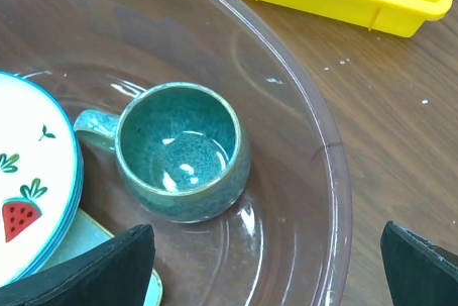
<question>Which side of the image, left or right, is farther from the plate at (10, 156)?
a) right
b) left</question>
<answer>a</answer>
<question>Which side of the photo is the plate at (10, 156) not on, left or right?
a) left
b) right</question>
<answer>b</answer>
